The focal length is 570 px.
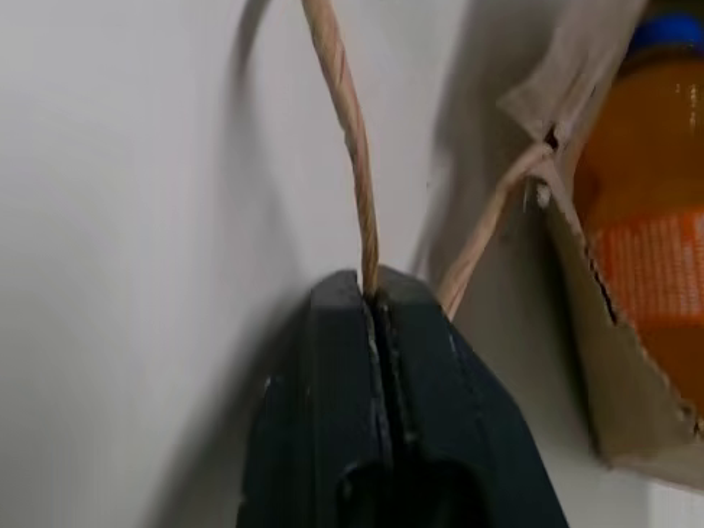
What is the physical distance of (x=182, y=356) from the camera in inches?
3.18

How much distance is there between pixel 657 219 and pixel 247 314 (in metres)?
0.122

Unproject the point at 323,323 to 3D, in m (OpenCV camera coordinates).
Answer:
(-0.004, 0.008, 0.073)

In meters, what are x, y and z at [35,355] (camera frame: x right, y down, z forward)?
(-0.039, 0.011, 0.067)

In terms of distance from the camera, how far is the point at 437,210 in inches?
5.03

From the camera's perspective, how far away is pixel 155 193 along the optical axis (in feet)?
0.263

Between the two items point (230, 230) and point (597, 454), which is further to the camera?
point (597, 454)

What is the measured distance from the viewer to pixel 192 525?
0.260 ft

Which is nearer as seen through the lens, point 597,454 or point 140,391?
point 140,391

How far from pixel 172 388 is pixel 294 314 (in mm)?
26

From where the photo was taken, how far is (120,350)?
7.4 cm

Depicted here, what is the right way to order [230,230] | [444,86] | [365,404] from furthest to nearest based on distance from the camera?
[444,86], [230,230], [365,404]

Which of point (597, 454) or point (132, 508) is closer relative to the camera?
point (132, 508)

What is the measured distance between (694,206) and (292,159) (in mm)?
115

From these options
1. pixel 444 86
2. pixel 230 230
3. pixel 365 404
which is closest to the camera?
pixel 365 404

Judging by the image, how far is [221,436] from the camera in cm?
8.4

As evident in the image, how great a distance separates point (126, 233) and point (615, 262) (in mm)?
127

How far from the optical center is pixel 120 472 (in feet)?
0.238

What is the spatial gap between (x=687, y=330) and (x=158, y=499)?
0.127 metres

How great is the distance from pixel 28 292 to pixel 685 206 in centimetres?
15.8

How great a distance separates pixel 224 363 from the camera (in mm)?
86

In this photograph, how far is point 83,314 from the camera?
7.1 cm

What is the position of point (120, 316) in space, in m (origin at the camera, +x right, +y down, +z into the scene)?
(-0.031, 0.007, 0.075)
